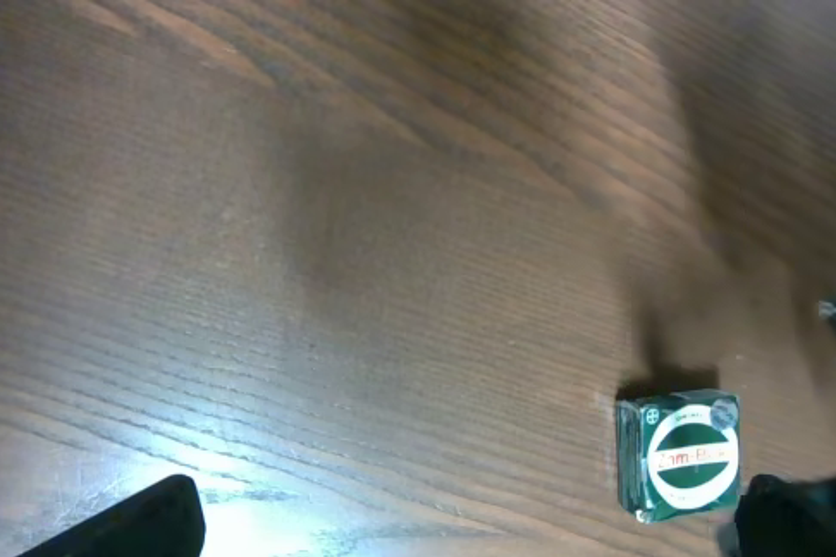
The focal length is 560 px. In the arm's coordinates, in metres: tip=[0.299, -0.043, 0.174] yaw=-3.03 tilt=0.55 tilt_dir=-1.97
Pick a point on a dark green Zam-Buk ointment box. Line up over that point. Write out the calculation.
Dark green Zam-Buk ointment box: at (680, 427)
Where the gripper would land: (352, 386)
Offset right in the picture ≈ 0.166 m
Offset up in the picture ≈ -0.022 m
Picture right, in the arm's axes = (cos(yaw), sin(yaw)) = (cos(-3.03), sin(-3.03)) = (-0.994, -0.111)
Picture up, in the arm's axes = (-sin(yaw), cos(yaw)) = (0.111, -0.994)
Move = offset right · picture right + offset up · picture up = 0.166 · (-0.994, -0.111) + (-0.022) · (0.111, -0.994) = (-0.167, 0.003) m
Goal = tip + move = (0.299, -0.043) + (-0.167, 0.003) = (0.132, -0.040) m
Distance to move = √((-0.167)² + 0.003²) = 0.167 m
Lined up already (within 0.02 m)? 0.167 ≥ 0.02, so no
